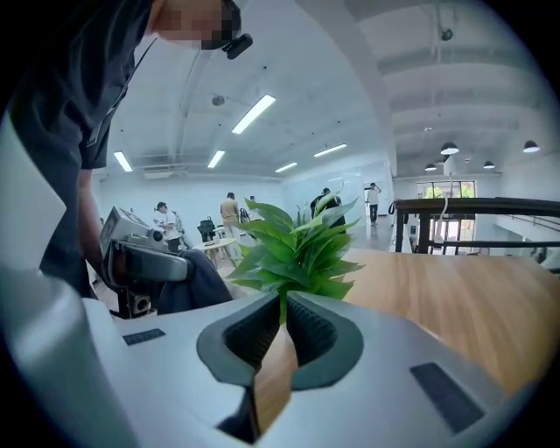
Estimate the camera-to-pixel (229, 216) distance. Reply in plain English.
It's roughly 3.02 m from the lens.
